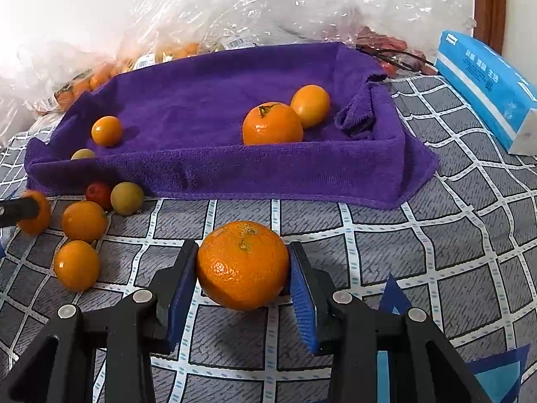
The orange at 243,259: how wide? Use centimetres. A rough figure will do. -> My estimate is 4 centimetres.
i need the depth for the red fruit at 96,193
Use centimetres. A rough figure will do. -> 18 centimetres or so.
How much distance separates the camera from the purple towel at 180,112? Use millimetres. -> About 267 millimetres.
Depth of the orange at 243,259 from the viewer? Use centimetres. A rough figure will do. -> About 10 centimetres from the camera.
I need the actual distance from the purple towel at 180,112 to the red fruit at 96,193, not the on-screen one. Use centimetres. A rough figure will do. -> Roughly 13 centimetres.
